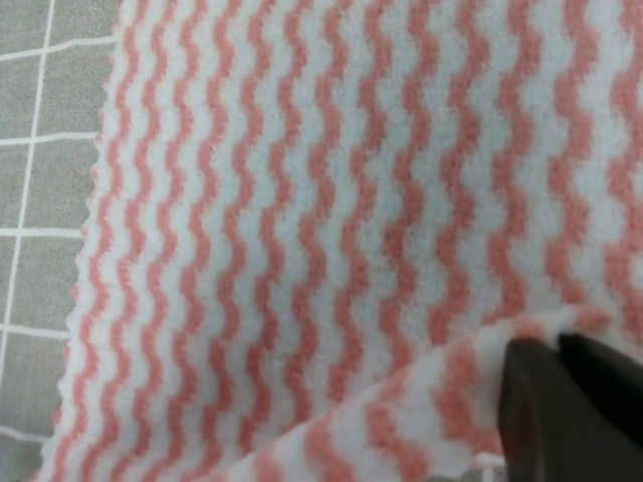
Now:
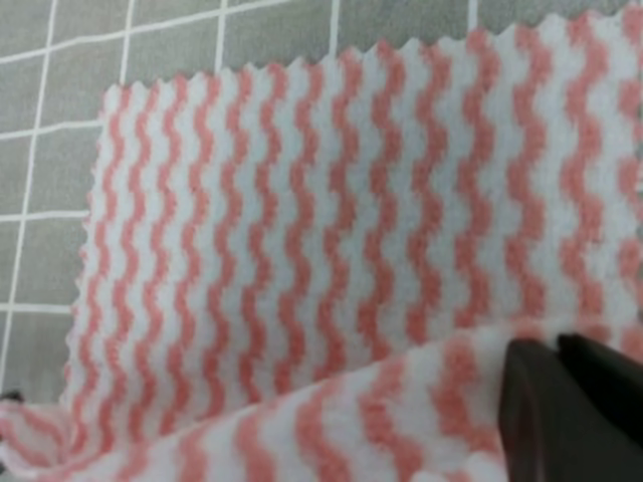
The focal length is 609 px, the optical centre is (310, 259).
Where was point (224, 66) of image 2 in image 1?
out of view
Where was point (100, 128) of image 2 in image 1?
[114, 43]
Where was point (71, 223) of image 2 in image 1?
[83, 142]
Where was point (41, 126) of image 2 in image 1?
[51, 44]
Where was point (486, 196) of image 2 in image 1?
[530, 112]
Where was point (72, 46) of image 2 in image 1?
out of view
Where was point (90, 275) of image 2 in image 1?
[101, 196]
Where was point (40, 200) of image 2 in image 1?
[50, 121]
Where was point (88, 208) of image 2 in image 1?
[100, 127]
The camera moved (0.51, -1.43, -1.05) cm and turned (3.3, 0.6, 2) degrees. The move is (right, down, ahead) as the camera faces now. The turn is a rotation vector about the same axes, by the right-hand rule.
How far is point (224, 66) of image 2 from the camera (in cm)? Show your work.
Same point in image 1: out of view, so can't triangulate
Estimated depth ≈ 24.0 cm
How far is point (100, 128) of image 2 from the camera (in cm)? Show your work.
Same point in image 1: (114, 43)
Lens distortion: small
Without the rotation = (114, 43) rotated by (-3.3, -0.6, -2) degrees = (104, 88)
Disparity in y = 88 − 128 = -40 px
Pixels from centre = 88 − 259 = -171 px
Depth = (focal length × move down − pixels from centre × move ahead) / disparity = (609 × (-1.43) − (-171) × (-1.05)) / (-40) = (-870.87 − 179.55) / (-40) = -1050.42 / (-40) = 26.3 cm
